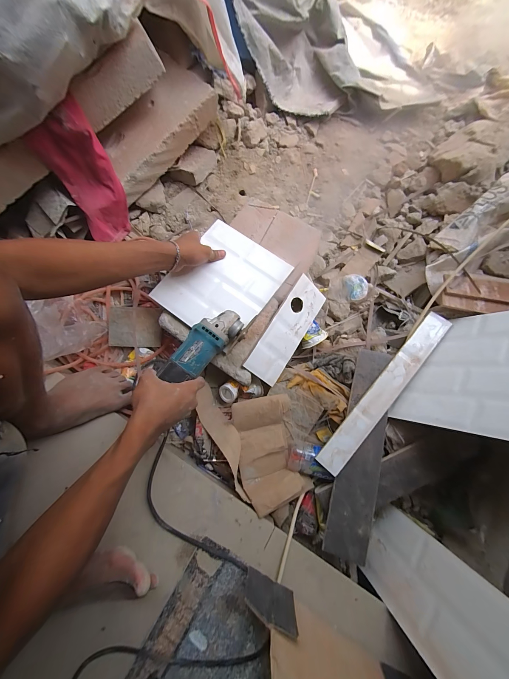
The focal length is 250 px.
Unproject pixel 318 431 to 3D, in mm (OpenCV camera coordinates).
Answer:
(144, 207, 573)

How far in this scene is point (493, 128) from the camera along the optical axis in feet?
2.105

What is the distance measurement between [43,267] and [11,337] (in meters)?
0.190

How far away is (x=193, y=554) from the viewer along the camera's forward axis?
1.491 ft

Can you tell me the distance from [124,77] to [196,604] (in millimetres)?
962

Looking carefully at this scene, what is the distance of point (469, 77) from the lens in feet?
2.767

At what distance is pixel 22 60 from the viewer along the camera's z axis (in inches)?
14.62

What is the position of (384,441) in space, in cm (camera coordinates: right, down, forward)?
(26.3, 20.7, 51.3)

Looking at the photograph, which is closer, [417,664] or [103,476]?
[103,476]

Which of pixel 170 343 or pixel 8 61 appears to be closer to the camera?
pixel 8 61

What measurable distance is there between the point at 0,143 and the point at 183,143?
354mm

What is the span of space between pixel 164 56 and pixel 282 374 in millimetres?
773

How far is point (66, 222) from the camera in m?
0.623

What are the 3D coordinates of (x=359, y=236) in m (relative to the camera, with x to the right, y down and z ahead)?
(0.287, -0.281, 0.696)

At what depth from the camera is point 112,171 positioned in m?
0.565

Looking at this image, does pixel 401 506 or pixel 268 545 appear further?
pixel 401 506

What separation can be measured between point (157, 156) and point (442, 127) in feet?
2.716

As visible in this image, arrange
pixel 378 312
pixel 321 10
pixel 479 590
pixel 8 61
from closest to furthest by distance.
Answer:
pixel 479 590 → pixel 8 61 → pixel 378 312 → pixel 321 10

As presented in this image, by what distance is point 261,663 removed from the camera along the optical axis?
0.397 m

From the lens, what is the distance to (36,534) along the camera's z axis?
0.306 m

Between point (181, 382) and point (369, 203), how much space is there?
0.714 metres

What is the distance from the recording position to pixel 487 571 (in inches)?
15.00

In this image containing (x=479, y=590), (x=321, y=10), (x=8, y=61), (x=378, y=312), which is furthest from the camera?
(x=321, y=10)
